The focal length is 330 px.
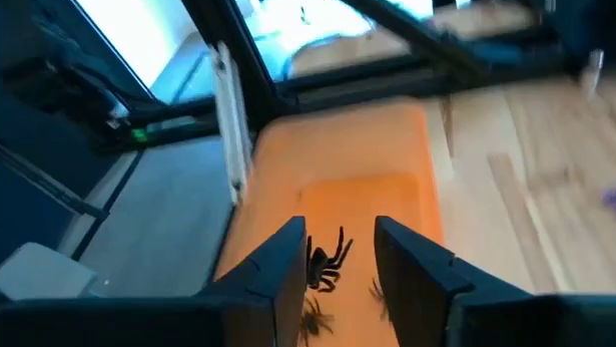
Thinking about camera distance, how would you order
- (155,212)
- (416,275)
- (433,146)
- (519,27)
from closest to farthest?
(416,275) → (433,146) → (519,27) → (155,212)

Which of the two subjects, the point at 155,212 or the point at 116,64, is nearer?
the point at 155,212

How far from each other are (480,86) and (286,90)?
0.209 meters

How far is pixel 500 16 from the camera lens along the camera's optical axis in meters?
0.387

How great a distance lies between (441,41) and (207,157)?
1613mm

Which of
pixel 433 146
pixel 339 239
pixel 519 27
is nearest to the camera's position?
pixel 339 239

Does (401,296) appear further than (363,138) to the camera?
No

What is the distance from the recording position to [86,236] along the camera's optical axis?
1637 millimetres

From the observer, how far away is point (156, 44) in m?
2.370

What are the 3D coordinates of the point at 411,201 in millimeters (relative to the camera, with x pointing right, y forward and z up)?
(83, 258, -22)

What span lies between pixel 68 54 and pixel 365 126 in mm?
365

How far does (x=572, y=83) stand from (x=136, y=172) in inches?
80.04

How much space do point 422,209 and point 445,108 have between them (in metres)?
0.123

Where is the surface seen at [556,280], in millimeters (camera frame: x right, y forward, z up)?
(150, 191, -65)

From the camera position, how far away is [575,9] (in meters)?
0.292

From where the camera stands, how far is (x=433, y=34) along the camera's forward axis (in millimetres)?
282

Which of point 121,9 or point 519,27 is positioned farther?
point 121,9

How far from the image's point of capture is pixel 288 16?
294.0 centimetres

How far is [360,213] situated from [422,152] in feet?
0.237

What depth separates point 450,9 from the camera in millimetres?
434

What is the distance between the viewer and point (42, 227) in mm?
1620

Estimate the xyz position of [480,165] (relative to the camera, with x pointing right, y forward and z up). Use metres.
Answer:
(0.141, 0.261, 0.006)

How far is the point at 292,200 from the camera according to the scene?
0.291 m
